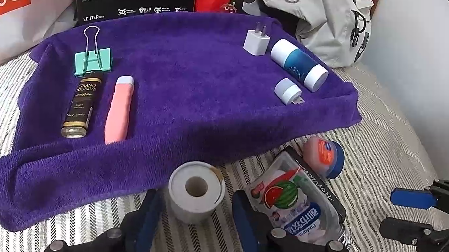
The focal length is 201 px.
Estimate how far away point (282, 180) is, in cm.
11.0
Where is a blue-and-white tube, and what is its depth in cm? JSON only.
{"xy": [299, 65], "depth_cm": 20.7}
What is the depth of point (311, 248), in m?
0.066
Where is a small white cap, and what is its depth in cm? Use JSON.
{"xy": [286, 90], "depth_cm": 17.8}
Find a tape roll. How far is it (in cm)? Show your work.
Pixel: (197, 191)
Edge pixels: (169, 195), (225, 189)
Apparent size = √((225 - 169)² + (195 - 189)²) = 56 px
True size ≈ 3.0 cm
Distance from the camera = focal length · true size / apparent size = 201 · 3.0 / 56 = 10.8 cm
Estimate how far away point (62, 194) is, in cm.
10.3
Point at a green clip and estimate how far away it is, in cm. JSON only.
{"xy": [93, 60], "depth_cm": 17.9}
